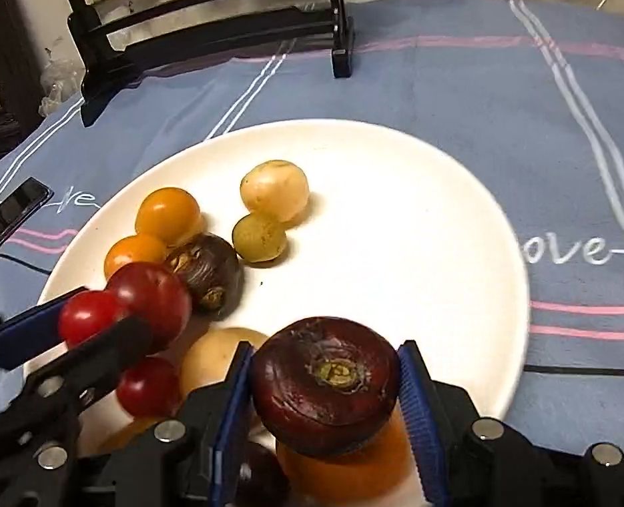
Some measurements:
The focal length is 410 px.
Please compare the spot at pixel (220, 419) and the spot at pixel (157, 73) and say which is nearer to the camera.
the spot at pixel (220, 419)
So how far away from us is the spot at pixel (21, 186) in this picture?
roughly 376 mm
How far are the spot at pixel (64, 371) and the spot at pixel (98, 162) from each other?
roughly 316 mm
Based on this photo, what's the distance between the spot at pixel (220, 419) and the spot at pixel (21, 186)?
roughly 441 mm
